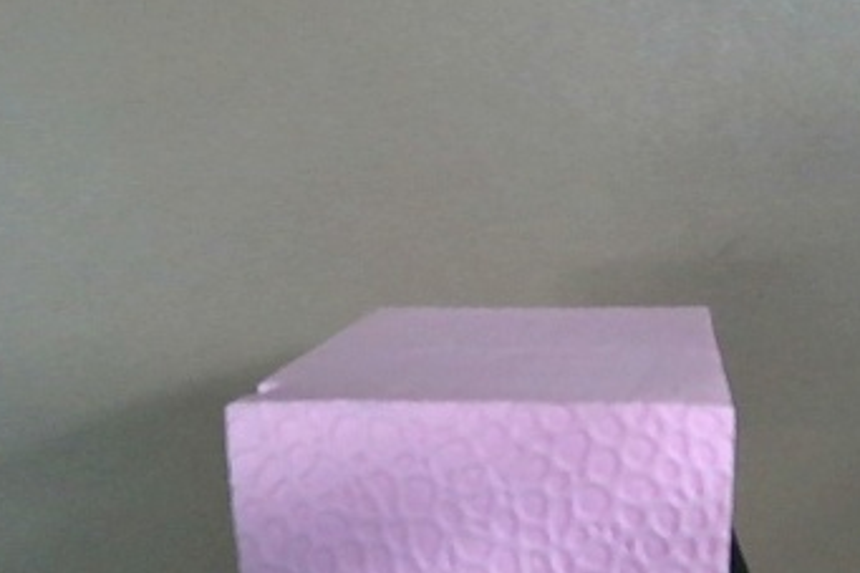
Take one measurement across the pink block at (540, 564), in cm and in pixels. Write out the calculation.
True size ≈ 5.9 cm
Edges: (240, 564), (727, 564)
Size in pixels = 727 − 240 = 487 px
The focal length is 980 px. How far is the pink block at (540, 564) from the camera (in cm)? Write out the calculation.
Distance from the camera = focal length × true size ÷ size in pixels = 980 × 5.9 ÷ 487 = 11.9 cm
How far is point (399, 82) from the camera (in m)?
0.27
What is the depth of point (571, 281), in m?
0.28
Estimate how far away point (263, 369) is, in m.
0.27
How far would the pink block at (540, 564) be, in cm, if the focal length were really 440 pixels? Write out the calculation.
Distance from the camera = focal length × true size ÷ size in pixels = 440 × 5.9 ÷ 487 = 5.3 cm
